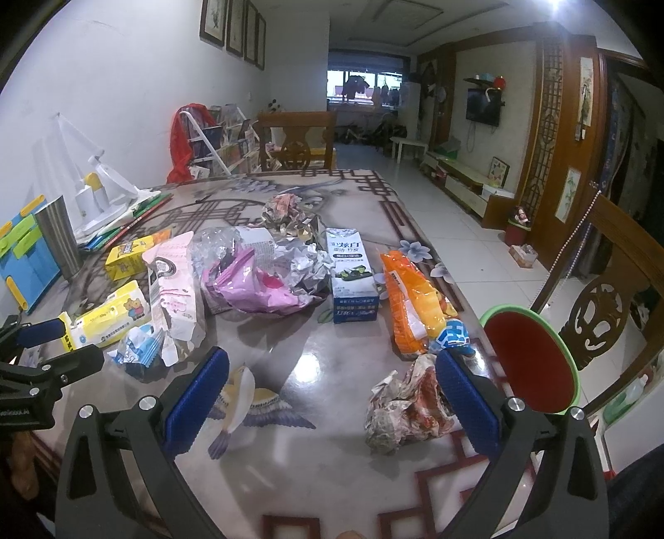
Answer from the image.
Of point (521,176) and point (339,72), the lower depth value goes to point (521,176).
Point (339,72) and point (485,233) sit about 427 centimetres from each other.
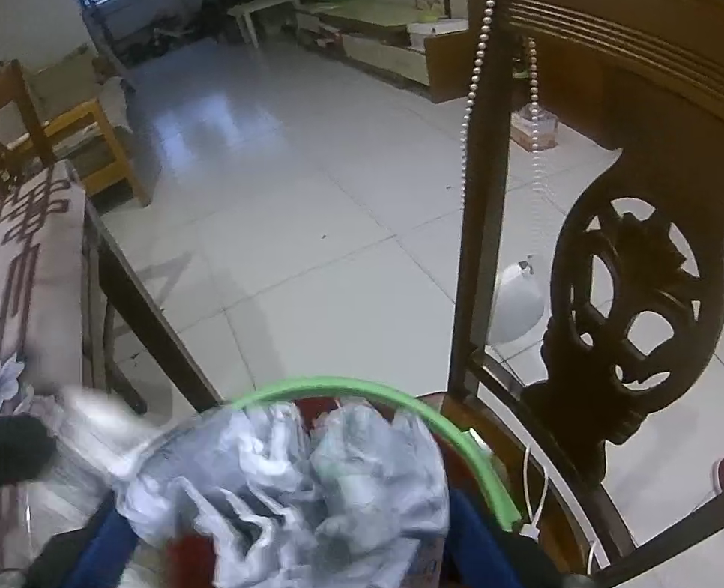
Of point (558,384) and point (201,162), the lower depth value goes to point (558,384).
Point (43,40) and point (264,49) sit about 194 centimetres from each other.
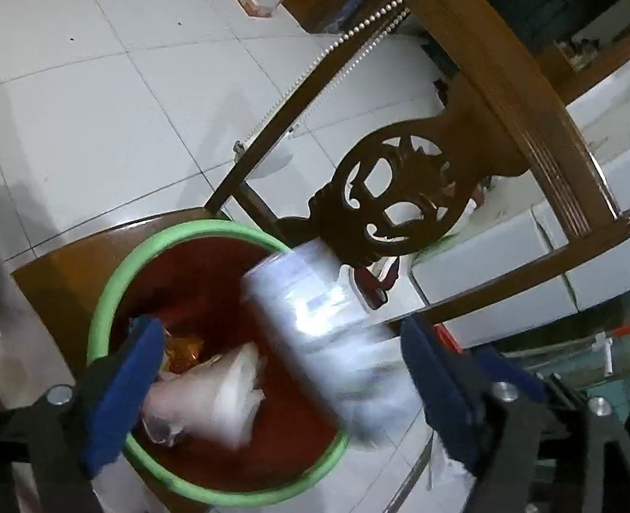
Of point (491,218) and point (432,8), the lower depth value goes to point (432,8).
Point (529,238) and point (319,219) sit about 102 centimetres from each other.
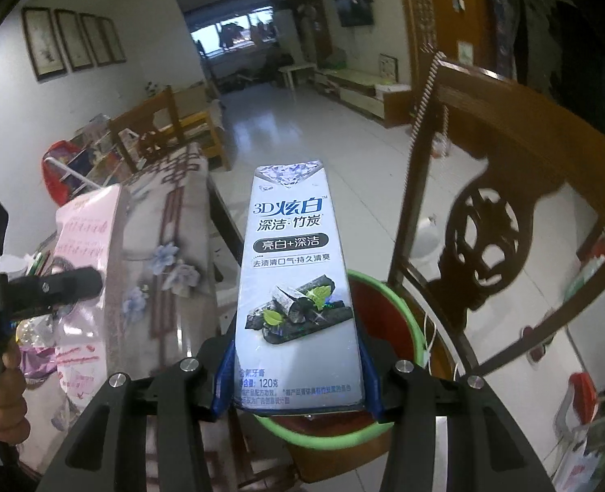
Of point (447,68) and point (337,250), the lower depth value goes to point (337,250).
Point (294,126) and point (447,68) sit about 248 centimetres from each other.
